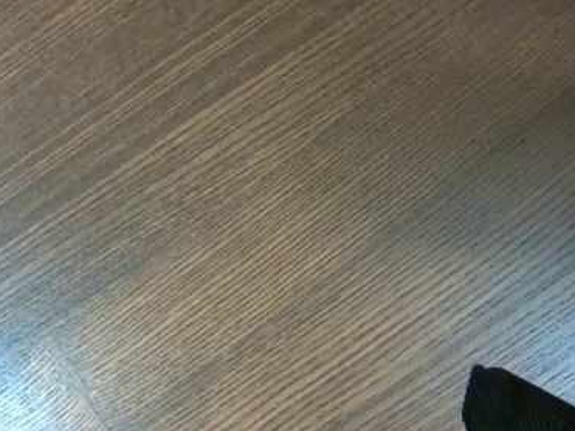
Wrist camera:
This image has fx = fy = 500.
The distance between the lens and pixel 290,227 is 21.9 centimeters.
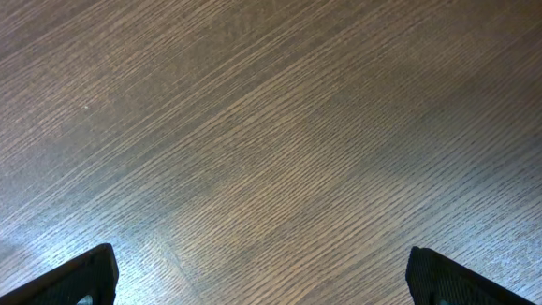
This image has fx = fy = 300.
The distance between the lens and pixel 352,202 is 21.5 centimeters.
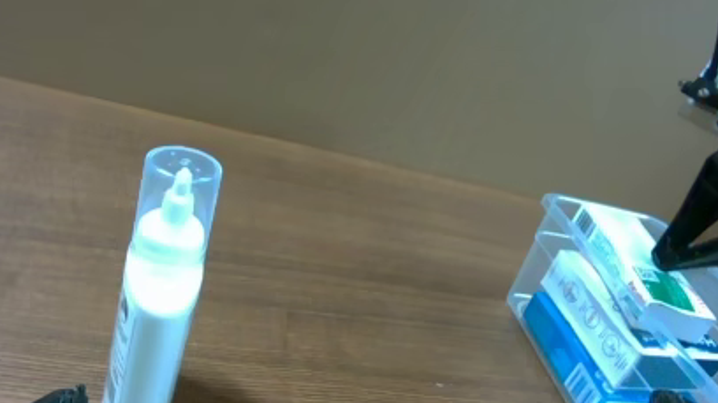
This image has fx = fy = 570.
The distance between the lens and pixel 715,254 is 34.4 centimeters.
